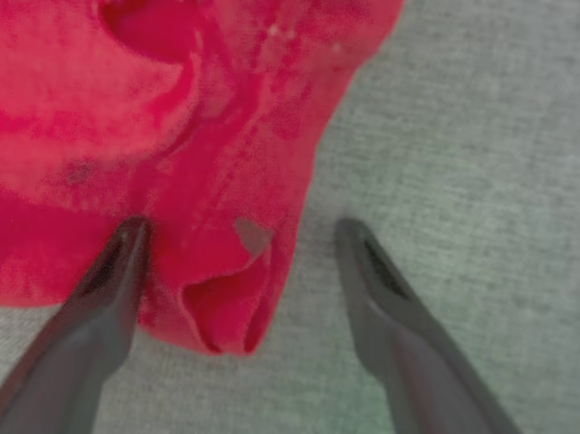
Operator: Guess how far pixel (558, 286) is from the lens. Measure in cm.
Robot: 10.5 cm
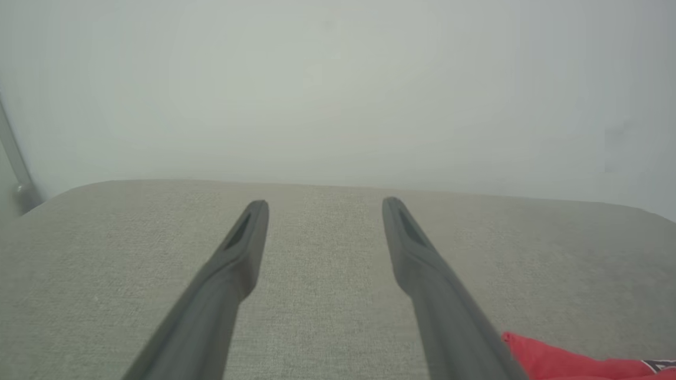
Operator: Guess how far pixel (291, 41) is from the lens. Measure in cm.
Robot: 54.6 cm
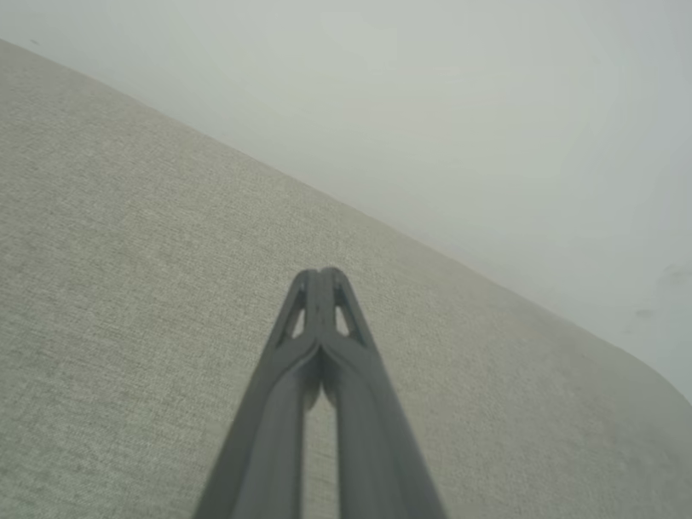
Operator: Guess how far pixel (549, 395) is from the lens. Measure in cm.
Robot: 37.1 cm
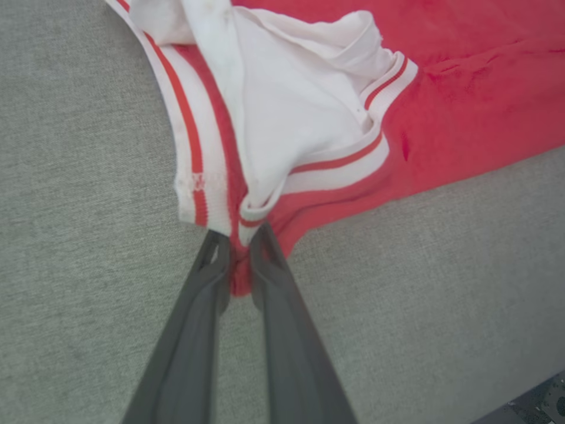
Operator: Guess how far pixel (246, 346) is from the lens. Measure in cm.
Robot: 14.6 cm
